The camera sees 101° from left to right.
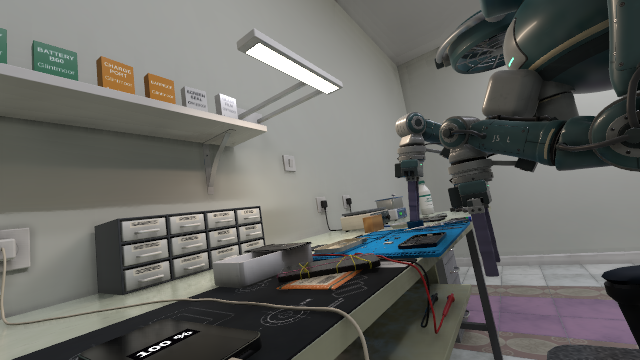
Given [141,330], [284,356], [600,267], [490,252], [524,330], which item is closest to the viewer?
[284,356]

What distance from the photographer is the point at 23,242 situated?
0.559 m

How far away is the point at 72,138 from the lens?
2.184 feet

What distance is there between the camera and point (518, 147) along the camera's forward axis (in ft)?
1.250

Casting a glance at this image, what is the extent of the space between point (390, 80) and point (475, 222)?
3.031 meters

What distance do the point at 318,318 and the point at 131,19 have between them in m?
1.060

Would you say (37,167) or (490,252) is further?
(37,167)

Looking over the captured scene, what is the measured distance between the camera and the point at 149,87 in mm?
730

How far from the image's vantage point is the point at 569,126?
32.5 cm

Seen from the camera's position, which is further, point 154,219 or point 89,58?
point 89,58

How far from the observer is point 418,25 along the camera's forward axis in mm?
2750

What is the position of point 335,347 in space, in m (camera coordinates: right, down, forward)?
(0.013, 0.145, 0.229)

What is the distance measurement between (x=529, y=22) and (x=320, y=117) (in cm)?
131.4

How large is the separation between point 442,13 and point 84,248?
3.228 metres

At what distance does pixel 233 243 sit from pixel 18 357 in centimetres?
51.0

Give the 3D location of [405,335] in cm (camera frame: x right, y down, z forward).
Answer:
(13.5, 24.5, 41.7)

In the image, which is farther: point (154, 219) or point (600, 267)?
point (600, 267)

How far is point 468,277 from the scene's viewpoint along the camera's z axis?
2.623 m

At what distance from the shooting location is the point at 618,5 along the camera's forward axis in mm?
270

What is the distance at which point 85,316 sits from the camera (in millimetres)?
421

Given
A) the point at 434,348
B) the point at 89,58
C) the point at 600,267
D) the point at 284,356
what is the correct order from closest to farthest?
1. the point at 284,356
2. the point at 434,348
3. the point at 89,58
4. the point at 600,267

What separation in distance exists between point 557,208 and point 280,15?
3.002 meters

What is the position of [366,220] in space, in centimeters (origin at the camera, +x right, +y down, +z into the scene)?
(17.7, 15.4, 101.2)
